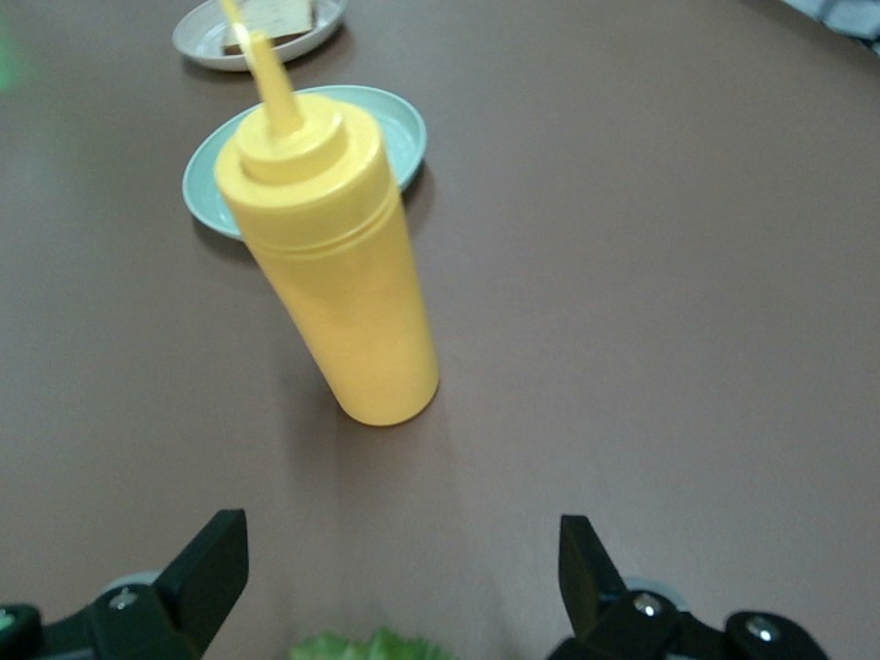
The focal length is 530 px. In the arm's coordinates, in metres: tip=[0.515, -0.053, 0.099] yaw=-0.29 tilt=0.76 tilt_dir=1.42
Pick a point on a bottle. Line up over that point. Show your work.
Bottle: pixel (337, 274)
Where the gripper would land: (450, 590)
Gap right in the image ≈ -0.023 m
Gap up in the image ≈ 0.085 m
Image right, in the arm's axes = (cos(yaw), sin(yaw)) = (cos(-0.29), sin(-0.29)) = (0.958, -0.286)
Image up, in the arm's axes = (-sin(yaw), cos(yaw)) = (0.286, 0.958)
Move = gap right × image right + gap up × image up = -0.023 × (0.958, -0.286) + 0.085 × (0.286, 0.958) = (0.002, 0.088) m
Target = tip + move = (0.515, -0.053) + (0.002, 0.088) = (0.517, 0.035) m
Length of the move = √(0.002² + 0.088²) = 0.088 m
Lined up before the move (within 0.02 m)? 0.088 ≥ 0.02, so no
